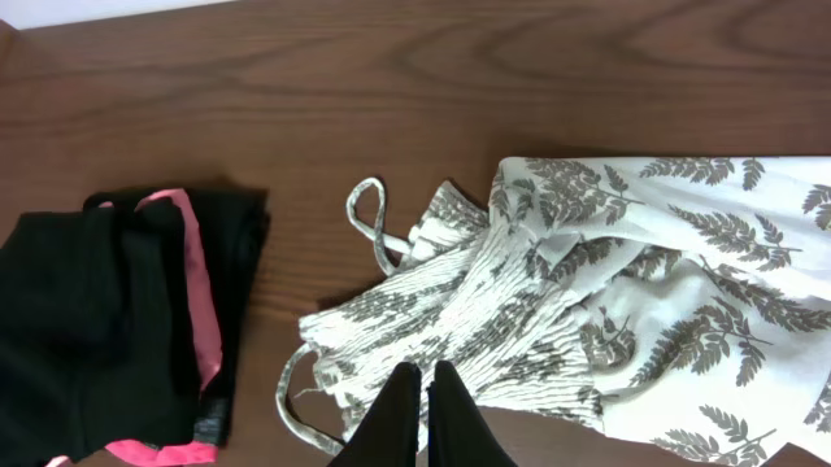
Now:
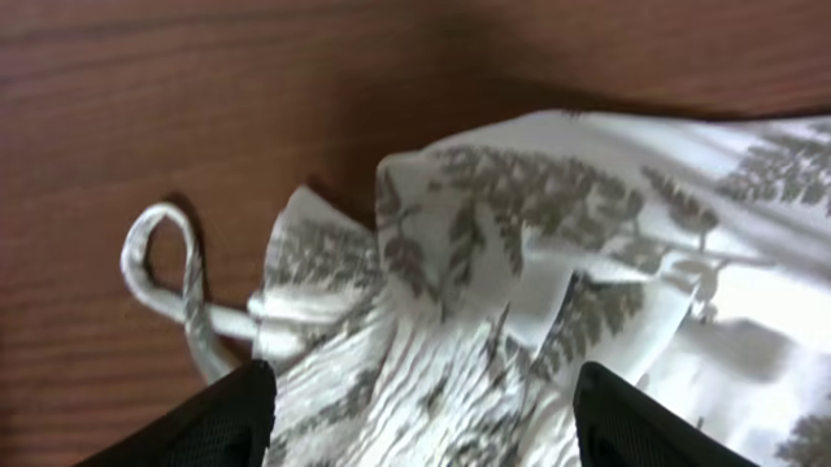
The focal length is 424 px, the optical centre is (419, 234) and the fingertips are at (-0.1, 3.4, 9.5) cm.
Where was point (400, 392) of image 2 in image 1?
[483, 263]
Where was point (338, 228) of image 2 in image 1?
[464, 201]
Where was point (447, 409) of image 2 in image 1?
[503, 281]
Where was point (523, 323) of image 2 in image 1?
[548, 251]
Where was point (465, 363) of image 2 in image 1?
[515, 259]
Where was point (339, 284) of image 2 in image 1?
[460, 226]
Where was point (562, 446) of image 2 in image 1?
[557, 306]
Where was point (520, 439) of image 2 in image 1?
[537, 305]
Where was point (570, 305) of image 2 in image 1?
[573, 254]
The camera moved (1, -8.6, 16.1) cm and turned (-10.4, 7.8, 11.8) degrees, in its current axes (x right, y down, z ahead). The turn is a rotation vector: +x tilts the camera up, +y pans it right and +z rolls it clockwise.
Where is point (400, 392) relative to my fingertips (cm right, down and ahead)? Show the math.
Same point in image 1: (483, 263)
Lens distortion: small
Corrected for the turn = (483, 263) rotated by (10.4, -7.8, -11.8) degrees = (422, 179)
Parallax in y = 179 - 392 = -213 px
Pixels from centre = 179 - 234 = -55 px
Depth = (focal length × move down - pixels from centre × move ahead) / parallax = (424 × (-8.6) - (-55) × 16.1) / (-213) = (-3646.4 - (-885.5)) / (-213) = -2760.9 / (-213) = 13.0 cm
Right of the camera = (x - centre x) × depth / focal length = (400 - 419) × 13.0 / 424 = -0.6 cm
Down from the camera = (y - centre y) × depth / focal length = (392 - 234) × 13.0 / 424 = 4.8 cm
From the fingertips = (right, down, depth) - fingertips = (-0.6, 4.8, 13.0) - (-0.1, 3.4, 9.5) = (-0.5, 1.4, 3.5) cm
Between the fingers? no
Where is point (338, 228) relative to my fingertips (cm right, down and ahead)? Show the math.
Same point in image 1: (464, 201)
Lens distortion: small
Corrected for the turn = (464, 201) rotated by (10.4, -7.8, -11.8) degrees = (391, 119)
Parallax in y = 119 - 228 = -109 px
Pixels from centre = 119 - 234 = -115 px
Depth = (focal length × move down - pixels from centre × move ahead) / parallax = (424 × (-8.6) - (-115) × 16.1) / (-109) = (-3646.4 - (-1851.5)) / (-109) = -1794.9 / (-109) = 16.5 cm
Right of the camera = (x - centre x) × depth / focal length = (338 - 419) × 16.5 / 424 = -3.2 cm
Down from the camera = (y - centre y) × depth / focal length = (228 - 234) × 16.5 / 424 = -0.2 cm
From the fingertips = (right, down, depth) - fingertips = (-3.2, -0.2, 16.5) - (-0.1, 3.4, 9.5) = (-3.1, -3.6, 7.0) cm
Between the fingers? no
